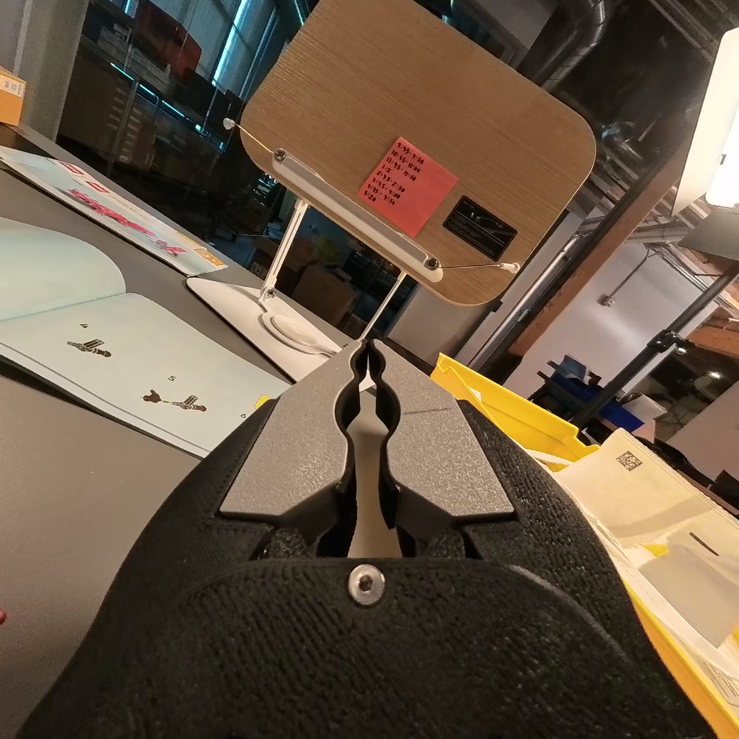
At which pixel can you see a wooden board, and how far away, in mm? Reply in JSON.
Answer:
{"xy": [420, 140], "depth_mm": 330}

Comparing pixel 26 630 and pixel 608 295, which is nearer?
pixel 26 630

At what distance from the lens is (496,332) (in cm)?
404.8

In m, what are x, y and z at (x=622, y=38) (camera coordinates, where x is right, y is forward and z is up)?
(1.861, 2.284, 2.437)

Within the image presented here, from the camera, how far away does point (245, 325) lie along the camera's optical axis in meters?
0.336

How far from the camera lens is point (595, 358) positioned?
4.664 metres

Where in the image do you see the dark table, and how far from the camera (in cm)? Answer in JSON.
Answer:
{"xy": [80, 500], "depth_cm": 12.6}

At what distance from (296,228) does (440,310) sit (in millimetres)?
3831

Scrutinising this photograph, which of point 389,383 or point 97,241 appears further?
point 97,241

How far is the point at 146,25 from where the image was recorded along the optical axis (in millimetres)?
2681

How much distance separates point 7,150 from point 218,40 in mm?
5355

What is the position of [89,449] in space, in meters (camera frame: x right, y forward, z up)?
(-0.131, 0.145, -0.037)

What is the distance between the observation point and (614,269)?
4.253 m

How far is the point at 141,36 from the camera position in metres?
2.651

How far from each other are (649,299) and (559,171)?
5.618 metres

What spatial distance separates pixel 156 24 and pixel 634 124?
13.306ft

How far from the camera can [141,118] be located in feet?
9.336

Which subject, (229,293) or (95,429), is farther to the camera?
(229,293)

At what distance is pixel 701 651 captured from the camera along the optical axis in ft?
0.465

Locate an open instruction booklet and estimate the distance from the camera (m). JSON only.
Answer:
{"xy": [120, 360], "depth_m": 0.195}

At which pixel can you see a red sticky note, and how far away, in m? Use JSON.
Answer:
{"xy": [406, 186], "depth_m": 0.330}
